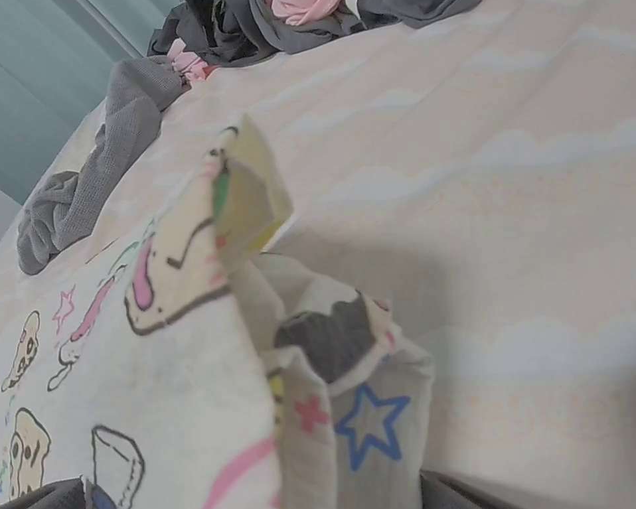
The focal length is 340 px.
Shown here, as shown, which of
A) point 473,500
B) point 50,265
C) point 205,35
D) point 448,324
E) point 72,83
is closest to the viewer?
point 473,500

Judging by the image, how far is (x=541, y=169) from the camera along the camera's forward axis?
123 mm

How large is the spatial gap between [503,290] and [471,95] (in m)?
0.109

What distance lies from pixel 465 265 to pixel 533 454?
6.1 centimetres

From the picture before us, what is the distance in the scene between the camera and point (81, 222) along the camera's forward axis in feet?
1.036

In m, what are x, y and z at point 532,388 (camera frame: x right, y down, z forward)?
(0.060, 0.033, 0.084)

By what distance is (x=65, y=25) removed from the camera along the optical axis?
3.626 feet

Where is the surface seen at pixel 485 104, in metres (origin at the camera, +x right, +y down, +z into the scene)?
(0.081, -0.071, 0.157)

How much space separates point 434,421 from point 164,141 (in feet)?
1.237

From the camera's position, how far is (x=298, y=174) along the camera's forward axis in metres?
0.189

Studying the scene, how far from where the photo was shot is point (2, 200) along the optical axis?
1801 millimetres

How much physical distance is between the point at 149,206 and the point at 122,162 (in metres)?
0.128

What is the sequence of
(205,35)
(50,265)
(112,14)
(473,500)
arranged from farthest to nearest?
(112,14), (205,35), (50,265), (473,500)

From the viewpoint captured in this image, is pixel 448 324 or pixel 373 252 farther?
pixel 373 252

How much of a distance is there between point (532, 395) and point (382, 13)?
0.288 meters

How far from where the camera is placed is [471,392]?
90 millimetres

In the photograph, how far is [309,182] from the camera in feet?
0.593

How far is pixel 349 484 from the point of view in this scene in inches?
3.37

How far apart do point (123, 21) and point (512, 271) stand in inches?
65.06

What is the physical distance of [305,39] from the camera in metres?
0.300

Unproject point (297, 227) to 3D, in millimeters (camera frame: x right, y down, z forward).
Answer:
(-9, -12, 163)

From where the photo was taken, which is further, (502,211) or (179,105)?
(179,105)
